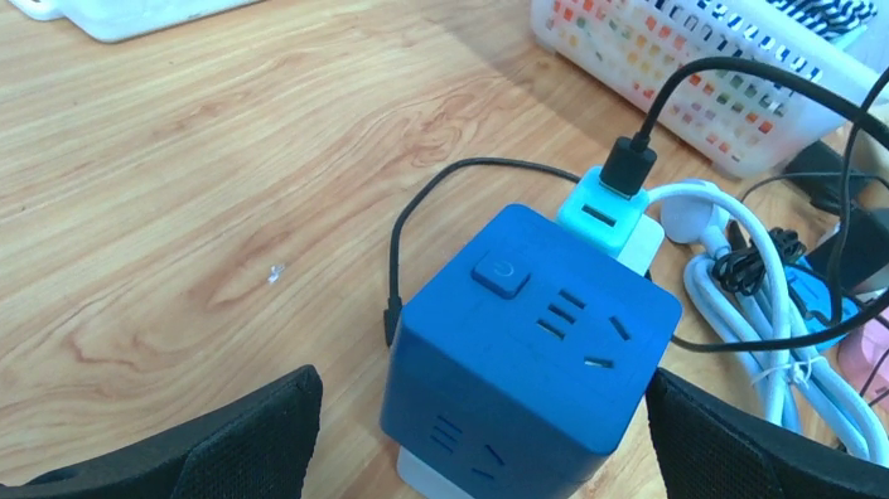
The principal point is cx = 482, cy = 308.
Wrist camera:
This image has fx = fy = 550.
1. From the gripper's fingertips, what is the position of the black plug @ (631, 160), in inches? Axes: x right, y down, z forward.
(2.0, -2.7, 1.5)
